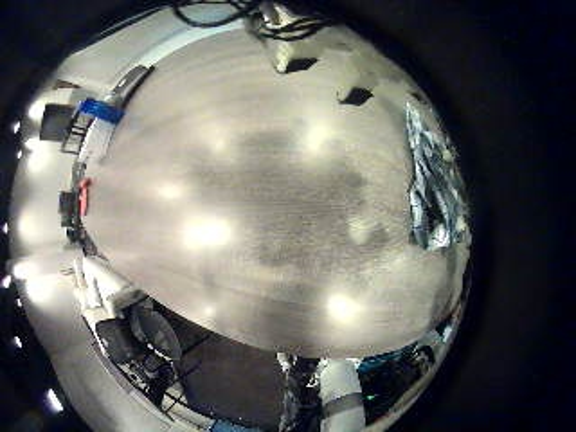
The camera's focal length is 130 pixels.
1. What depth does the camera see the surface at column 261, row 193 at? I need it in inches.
6.6 in from the camera.
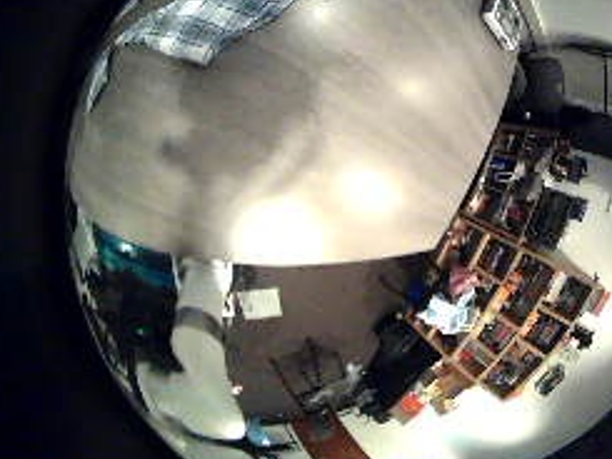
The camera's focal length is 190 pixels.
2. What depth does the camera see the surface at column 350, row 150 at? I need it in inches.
11.2 in from the camera.
